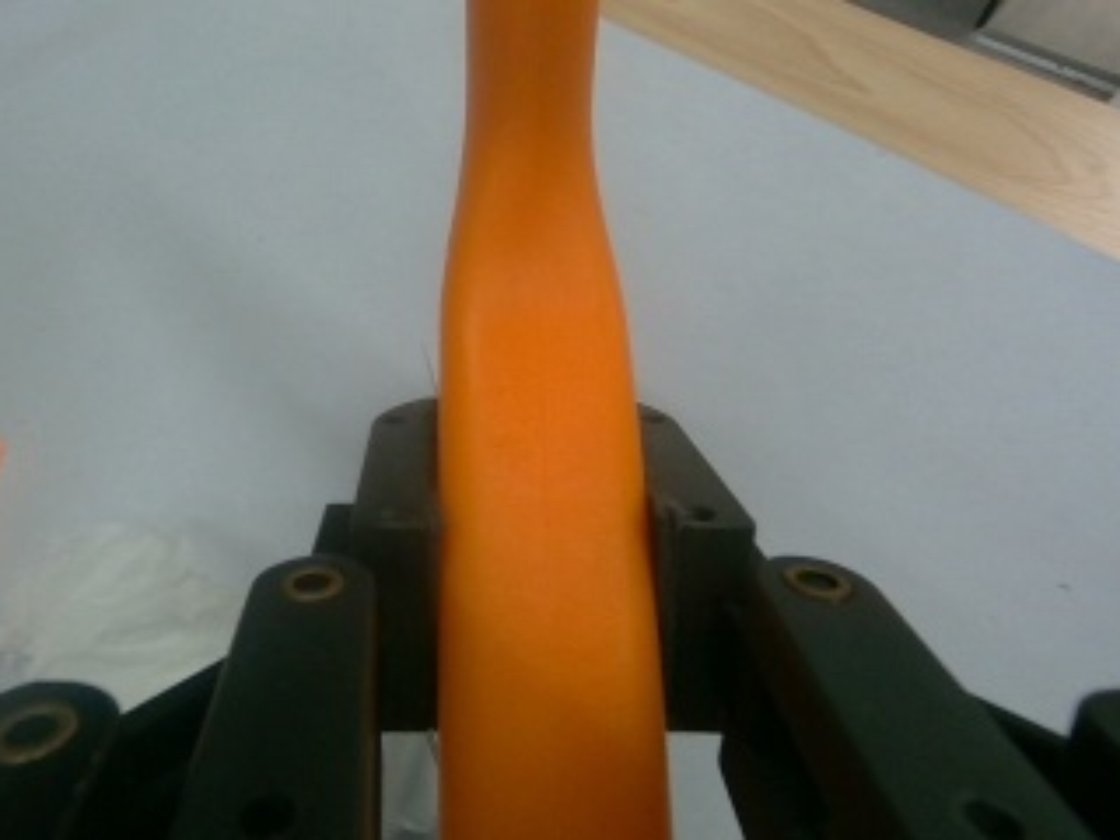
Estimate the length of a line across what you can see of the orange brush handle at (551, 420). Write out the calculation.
Actual span ≈ 2.2 cm
Edge pixels: (442, 424), (634, 417)
Span in the image = √((634 - 442)² + (424 - 417)²) = 192 px
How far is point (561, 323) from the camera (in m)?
0.089
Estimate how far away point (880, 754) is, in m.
0.050
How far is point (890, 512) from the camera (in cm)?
16.9
